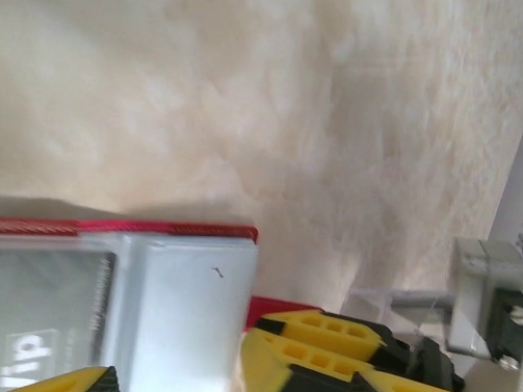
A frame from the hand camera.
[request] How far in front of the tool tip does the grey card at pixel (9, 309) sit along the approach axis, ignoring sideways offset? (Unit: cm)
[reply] 3.5 centimeters
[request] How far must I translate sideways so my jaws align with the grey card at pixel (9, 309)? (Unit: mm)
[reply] 70 millimeters left
